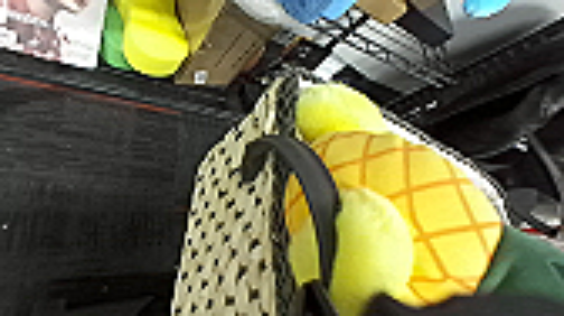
Input: Given 20 centimetres, is the point at 414,203 nearer the camera than that? Reply YES or NO.
Output: YES
Input: Quick check: how far is the point at 404,257 from the point at 391,267 in centimeters?
Output: 0.6 centimetres
Input: Any idea how far the point at 414,203 is from the point at 464,240 in centimeters?
Output: 2.1 centimetres
Input: How far is the point at 404,257 from where the picture was taken in centimeters?
Output: 9.6 centimetres
Input: Let me check the distance from the point at 334,270 to the point at 149,42. In centimeters, please.
Output: 44.6 centimetres
